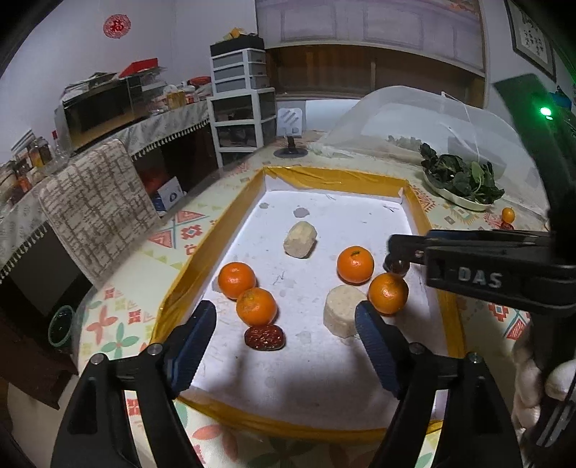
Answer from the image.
Query: Is the orange at (256, 307) too broad to fit between fingers with a 1 cm opening?
A. Yes
B. No
Result: A.
Query: If the robot picked up the orange at (256, 307), which way would it have to carry it in the image to reach the yellow-rimmed white tray at (319, 387), down or up?
A. up
B. down
Result: B.
